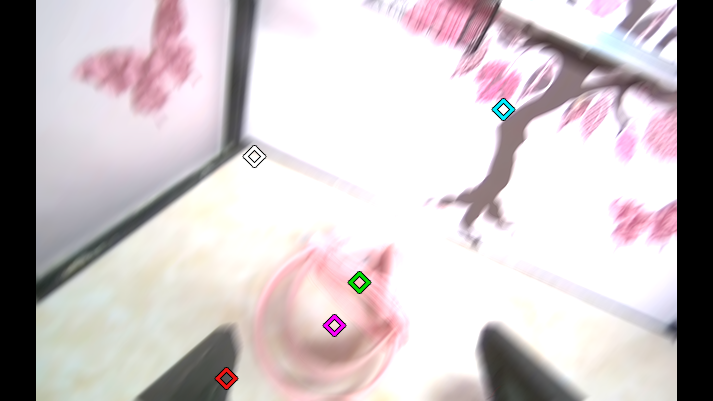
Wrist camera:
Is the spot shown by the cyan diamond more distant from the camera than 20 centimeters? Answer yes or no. yes
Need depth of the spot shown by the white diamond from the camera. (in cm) 56.5 centimeters
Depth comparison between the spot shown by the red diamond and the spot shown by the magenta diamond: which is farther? the spot shown by the magenta diamond
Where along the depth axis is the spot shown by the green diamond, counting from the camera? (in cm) 32.6 centimeters
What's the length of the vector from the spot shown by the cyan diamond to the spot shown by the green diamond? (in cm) 43.0 centimeters
